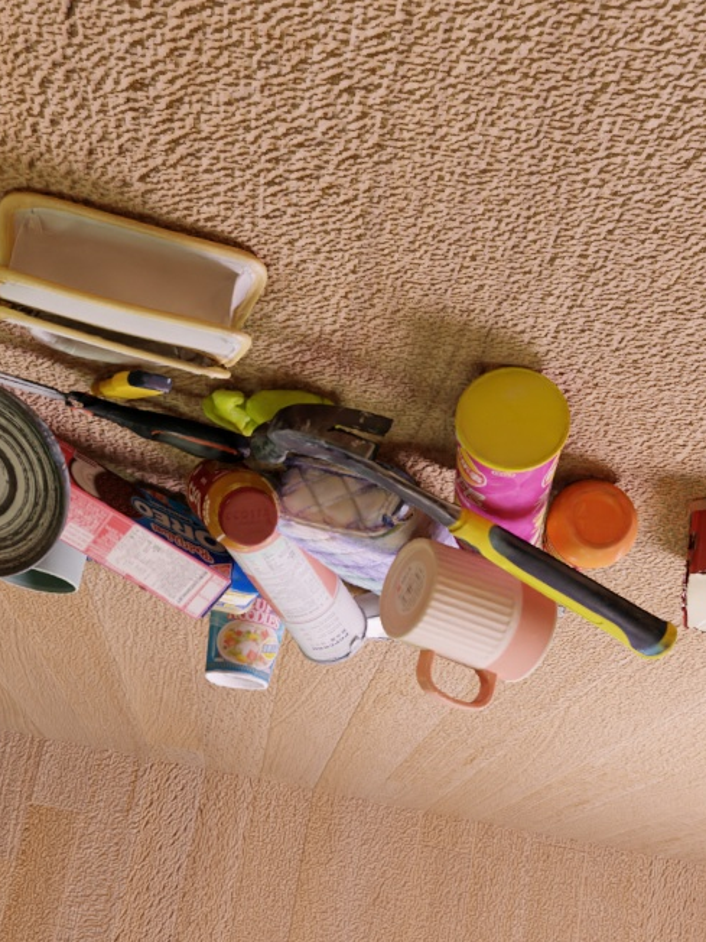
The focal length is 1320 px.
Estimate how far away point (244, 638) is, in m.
1.399
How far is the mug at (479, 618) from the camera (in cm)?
97.7
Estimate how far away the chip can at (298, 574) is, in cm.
117.5
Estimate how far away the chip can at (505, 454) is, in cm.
93.0
